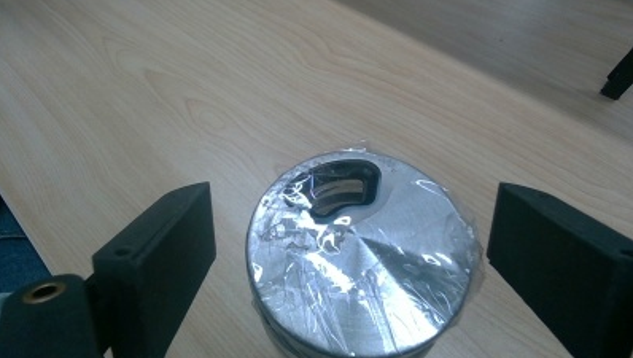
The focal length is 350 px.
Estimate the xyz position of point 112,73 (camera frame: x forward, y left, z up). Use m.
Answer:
(0.360, 0.212, 0.109)

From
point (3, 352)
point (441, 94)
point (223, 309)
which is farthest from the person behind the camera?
point (441, 94)

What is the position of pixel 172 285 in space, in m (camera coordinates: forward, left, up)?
(0.074, 0.031, -0.023)

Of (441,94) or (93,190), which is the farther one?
(441,94)

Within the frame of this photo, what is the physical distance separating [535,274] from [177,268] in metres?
0.083

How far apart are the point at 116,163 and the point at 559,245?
12.18 inches

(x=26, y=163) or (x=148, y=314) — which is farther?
(x=26, y=163)

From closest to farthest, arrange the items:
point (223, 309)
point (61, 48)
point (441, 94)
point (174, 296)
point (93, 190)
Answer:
point (174, 296) < point (223, 309) < point (93, 190) < point (441, 94) < point (61, 48)

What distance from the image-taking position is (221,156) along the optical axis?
29.1 centimetres

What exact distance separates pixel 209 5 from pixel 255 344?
1.326 feet

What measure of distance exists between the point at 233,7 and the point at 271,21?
63 millimetres

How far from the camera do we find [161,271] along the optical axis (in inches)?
2.72

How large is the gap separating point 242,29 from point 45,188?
0.837 ft

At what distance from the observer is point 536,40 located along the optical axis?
370 mm

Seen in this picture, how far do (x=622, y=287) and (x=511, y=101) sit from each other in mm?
299

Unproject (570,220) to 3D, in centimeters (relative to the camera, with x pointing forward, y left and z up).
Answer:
(7.5, -5.6, -0.9)

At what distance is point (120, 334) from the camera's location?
6.5 centimetres

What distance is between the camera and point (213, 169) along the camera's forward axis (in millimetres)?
285

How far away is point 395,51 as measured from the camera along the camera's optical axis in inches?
14.47

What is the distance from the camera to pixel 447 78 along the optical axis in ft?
1.110

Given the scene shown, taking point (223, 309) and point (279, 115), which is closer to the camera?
point (223, 309)

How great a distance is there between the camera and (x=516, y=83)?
331 millimetres

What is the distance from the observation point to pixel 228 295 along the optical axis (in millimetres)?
230
